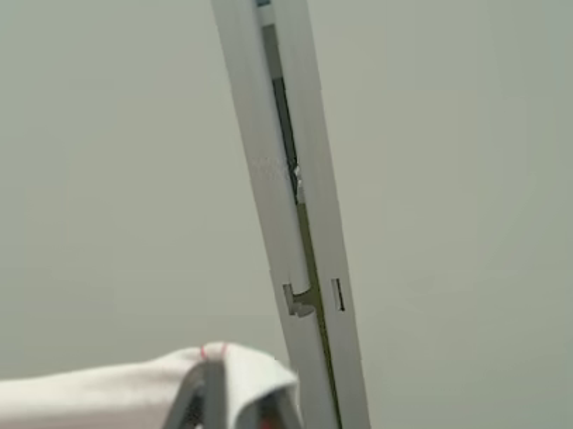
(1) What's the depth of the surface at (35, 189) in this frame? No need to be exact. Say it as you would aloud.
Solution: five hundred seventy-four millimetres
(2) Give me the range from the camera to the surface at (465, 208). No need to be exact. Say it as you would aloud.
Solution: five hundred twenty millimetres
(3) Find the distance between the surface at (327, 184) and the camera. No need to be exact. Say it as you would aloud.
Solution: five hundred twenty-three millimetres
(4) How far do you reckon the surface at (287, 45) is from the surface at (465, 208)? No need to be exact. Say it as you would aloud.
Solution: one hundred sixty-nine millimetres
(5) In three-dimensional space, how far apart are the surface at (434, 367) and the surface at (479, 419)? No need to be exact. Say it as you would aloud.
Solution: sixty-three millimetres
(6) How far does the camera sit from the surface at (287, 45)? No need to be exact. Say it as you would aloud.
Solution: four hundred ninety-eight millimetres
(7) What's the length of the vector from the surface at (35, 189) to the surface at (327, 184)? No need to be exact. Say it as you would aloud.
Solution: two hundred forty-four millimetres
